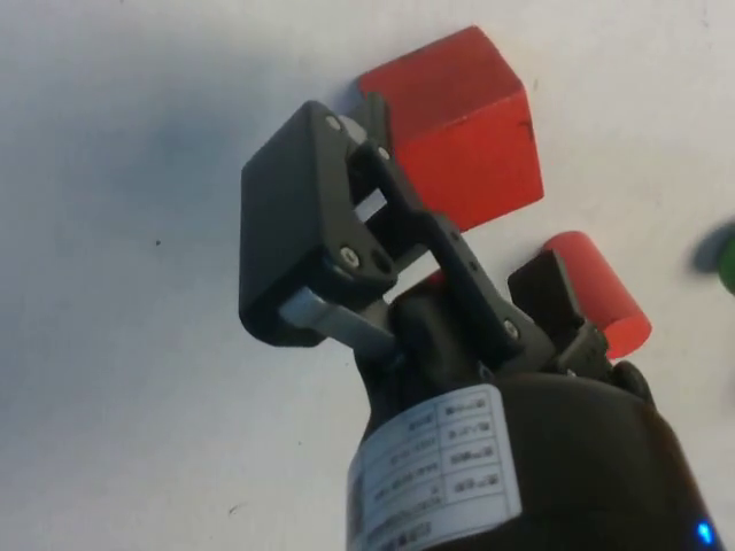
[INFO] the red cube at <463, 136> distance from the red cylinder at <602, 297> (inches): 5.0
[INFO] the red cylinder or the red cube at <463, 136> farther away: red cylinder
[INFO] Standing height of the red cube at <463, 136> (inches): 2.0
